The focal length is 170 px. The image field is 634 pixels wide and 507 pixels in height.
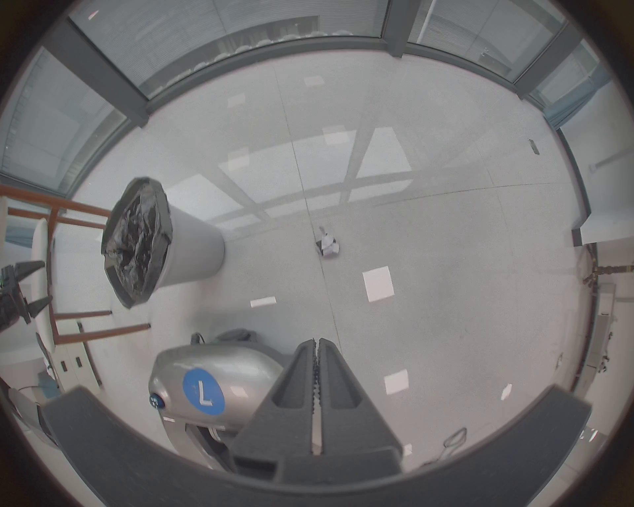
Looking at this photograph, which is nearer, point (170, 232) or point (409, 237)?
point (170, 232)

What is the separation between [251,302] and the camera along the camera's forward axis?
0.482 m

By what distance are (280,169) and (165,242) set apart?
0.394 meters

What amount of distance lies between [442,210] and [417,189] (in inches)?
4.45

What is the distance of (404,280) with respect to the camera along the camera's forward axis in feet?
1.549

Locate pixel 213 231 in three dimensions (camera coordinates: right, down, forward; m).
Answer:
(-0.299, -0.062, 0.449)

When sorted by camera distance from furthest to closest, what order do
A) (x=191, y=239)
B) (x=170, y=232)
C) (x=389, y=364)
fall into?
(x=389, y=364), (x=191, y=239), (x=170, y=232)

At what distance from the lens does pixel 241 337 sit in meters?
0.419

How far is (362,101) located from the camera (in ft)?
1.698

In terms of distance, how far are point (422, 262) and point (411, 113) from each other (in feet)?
1.966

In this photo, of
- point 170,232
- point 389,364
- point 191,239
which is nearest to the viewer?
point 170,232

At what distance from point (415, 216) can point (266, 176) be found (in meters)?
0.490

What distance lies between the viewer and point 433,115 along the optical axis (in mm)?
507

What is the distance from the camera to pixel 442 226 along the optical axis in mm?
478

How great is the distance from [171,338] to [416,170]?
1074 mm

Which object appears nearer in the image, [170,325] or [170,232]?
[170,232]

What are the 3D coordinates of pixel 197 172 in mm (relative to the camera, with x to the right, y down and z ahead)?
(-441, -298, 519)

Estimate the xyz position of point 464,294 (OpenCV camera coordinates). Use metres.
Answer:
(0.509, 0.143, 0.459)

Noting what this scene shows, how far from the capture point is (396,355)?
0.455 m

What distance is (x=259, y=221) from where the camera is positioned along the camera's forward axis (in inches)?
19.61

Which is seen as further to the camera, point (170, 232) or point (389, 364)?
point (389, 364)

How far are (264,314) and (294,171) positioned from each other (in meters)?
0.451

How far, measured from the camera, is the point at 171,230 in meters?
0.256
